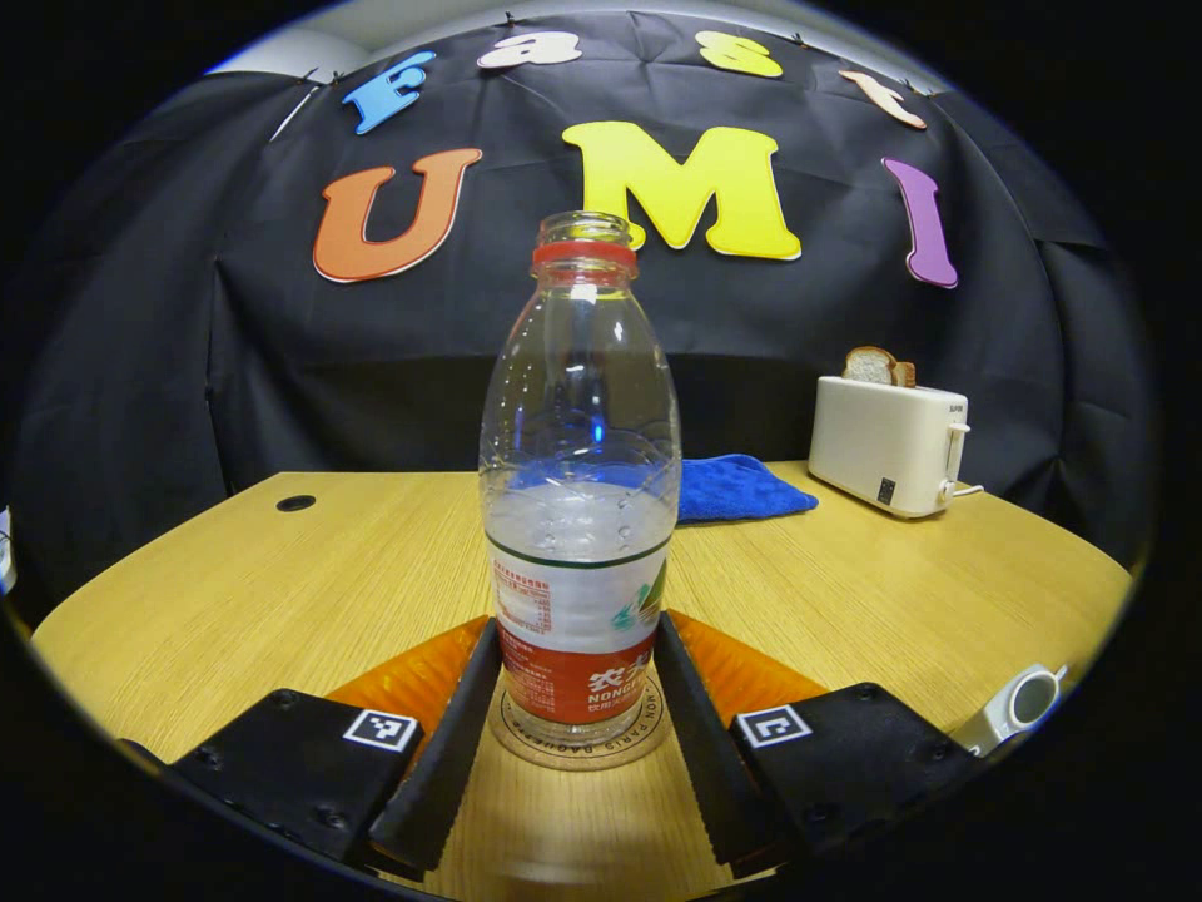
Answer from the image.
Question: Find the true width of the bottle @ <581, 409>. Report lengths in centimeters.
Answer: Approx. 5.4 centimeters.

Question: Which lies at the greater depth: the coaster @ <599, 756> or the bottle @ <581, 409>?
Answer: The coaster.

